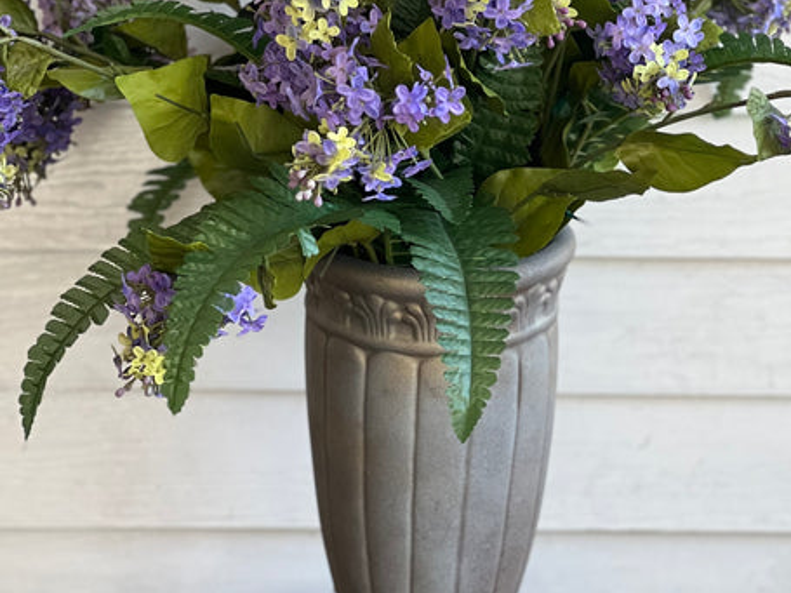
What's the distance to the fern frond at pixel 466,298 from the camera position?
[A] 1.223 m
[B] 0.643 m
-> A
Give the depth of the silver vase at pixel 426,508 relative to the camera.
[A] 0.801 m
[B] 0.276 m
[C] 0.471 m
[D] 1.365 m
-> D
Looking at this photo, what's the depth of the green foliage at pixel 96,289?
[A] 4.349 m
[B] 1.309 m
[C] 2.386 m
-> B
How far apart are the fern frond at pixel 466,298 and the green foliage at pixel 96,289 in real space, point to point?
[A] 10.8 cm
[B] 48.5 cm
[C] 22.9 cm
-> C
